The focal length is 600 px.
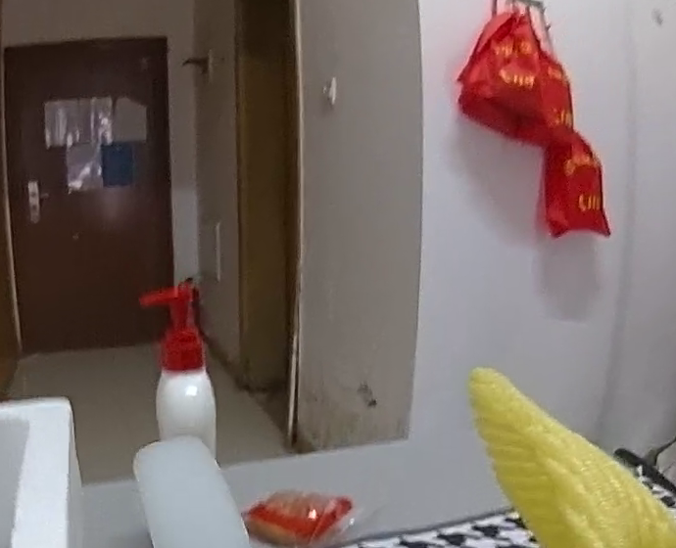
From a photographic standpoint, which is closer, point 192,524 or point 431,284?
point 192,524

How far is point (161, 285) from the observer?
3.777 meters

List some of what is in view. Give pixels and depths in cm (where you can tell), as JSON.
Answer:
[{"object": "net", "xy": [570, 497]}, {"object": "red packet", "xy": [296, 514], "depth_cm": 42.7}]

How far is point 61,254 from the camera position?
3491 millimetres

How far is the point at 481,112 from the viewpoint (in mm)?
1427

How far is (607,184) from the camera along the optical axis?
5.564 feet

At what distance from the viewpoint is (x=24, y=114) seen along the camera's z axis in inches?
130.13

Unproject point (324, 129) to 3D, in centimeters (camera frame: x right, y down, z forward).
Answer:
(-3.0, -47.8, 195.8)

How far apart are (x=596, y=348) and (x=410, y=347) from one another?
2.199 ft

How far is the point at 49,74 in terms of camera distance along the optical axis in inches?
131.68

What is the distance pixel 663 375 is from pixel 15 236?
3490mm

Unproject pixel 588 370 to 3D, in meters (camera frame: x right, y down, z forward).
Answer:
(0.787, 0.254, 1.760)

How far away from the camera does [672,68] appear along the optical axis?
1.791 m

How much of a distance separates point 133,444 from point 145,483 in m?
2.325

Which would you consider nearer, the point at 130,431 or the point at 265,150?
the point at 130,431

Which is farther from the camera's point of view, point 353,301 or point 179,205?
point 179,205

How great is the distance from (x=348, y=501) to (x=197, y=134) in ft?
11.513

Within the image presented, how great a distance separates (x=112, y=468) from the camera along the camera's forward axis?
6.695 ft
